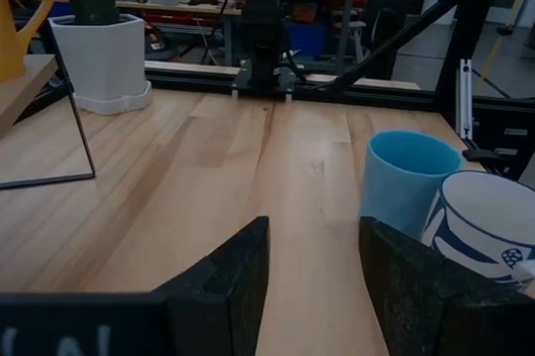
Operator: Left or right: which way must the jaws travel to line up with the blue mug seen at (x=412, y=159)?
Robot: right
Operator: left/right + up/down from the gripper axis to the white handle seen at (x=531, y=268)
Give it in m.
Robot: right by 0.137 meters and down by 0.064 meters
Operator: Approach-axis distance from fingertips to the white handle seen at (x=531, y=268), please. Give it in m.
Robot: 0.070 meters
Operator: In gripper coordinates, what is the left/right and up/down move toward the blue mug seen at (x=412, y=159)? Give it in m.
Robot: right by 0.120 meters and down by 0.046 meters
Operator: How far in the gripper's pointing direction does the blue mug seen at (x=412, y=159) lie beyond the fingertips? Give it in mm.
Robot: 240 millimeters
